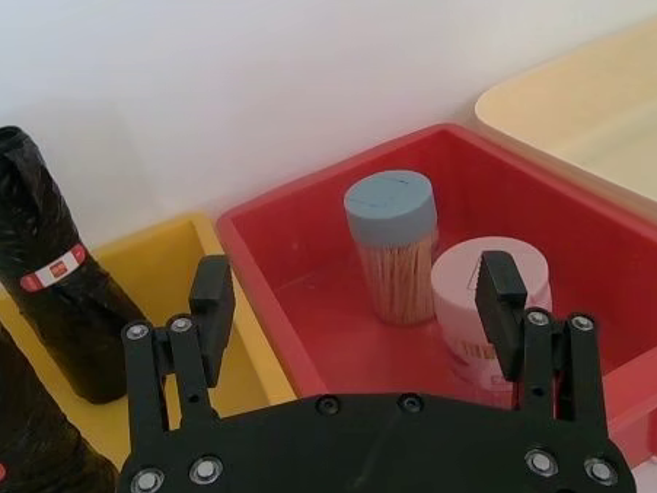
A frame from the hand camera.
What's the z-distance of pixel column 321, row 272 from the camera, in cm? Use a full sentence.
Relative to the camera, pixel column 321, row 272 sits at a depth of 42.7 cm.
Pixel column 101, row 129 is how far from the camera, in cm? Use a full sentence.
From where the picture was taken, pixel column 101, row 129 is about 34.5 cm away.
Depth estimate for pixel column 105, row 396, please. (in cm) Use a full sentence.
The depth of pixel column 105, row 396 is 37.4 cm.
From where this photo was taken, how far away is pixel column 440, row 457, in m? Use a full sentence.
In this image, the depth of pixel column 440, row 457 is roughly 0.108 m.
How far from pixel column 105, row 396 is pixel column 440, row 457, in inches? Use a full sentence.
distance from pixel column 440, row 457 to pixel column 105, row 396 is roughly 12.5 in
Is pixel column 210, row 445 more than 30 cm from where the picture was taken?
no
